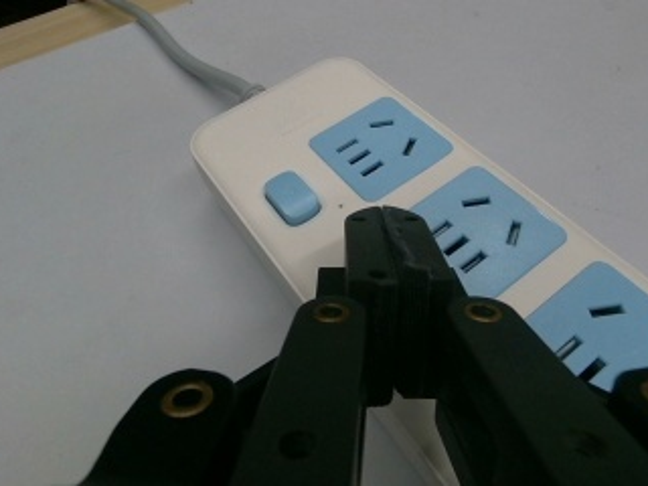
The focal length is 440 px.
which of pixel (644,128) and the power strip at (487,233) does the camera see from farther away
pixel (644,128)
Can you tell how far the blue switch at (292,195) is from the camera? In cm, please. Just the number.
12.8
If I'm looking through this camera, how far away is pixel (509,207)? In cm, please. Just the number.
11.6
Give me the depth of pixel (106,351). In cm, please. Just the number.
14.4
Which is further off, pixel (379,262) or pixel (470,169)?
pixel (470,169)
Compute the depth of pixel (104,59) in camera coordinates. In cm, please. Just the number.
23.5
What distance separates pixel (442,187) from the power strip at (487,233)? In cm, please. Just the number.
1.9
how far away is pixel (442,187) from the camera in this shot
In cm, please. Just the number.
12.3
